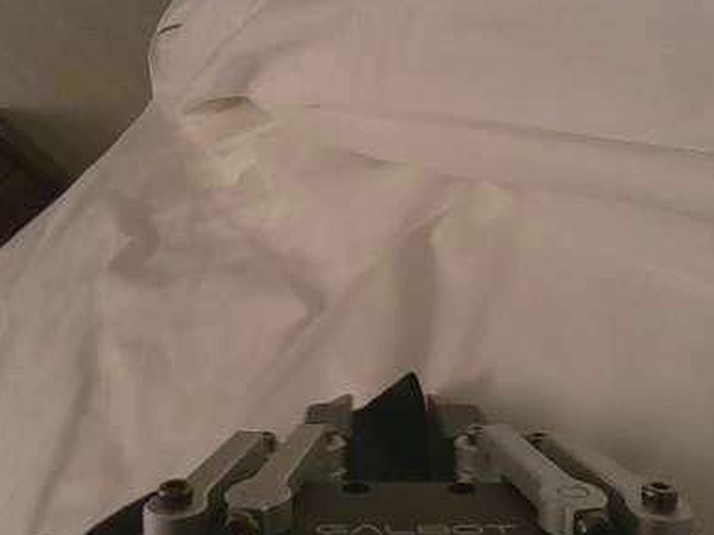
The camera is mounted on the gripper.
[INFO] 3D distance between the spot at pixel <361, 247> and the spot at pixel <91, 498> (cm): 18.8
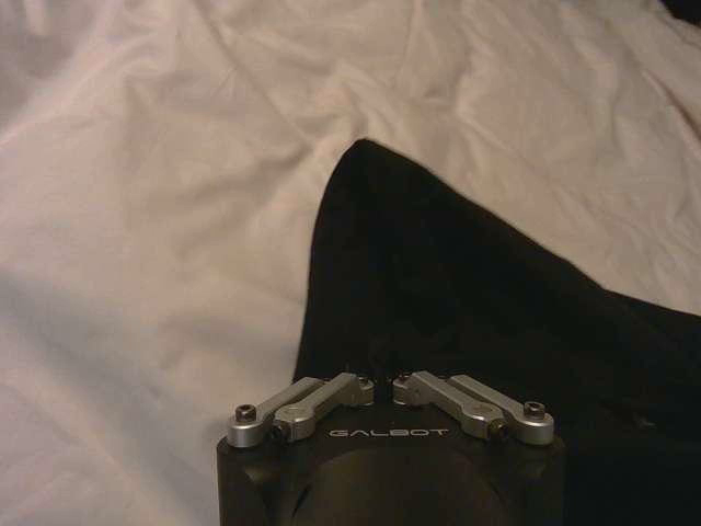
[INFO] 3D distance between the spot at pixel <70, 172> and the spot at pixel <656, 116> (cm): 90.6
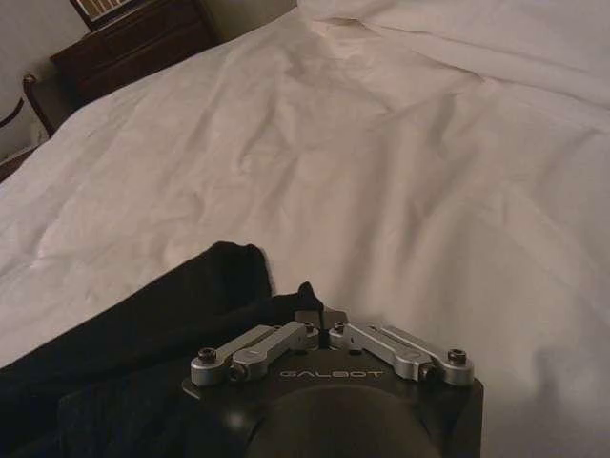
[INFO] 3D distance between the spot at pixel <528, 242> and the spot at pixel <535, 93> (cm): 15.5
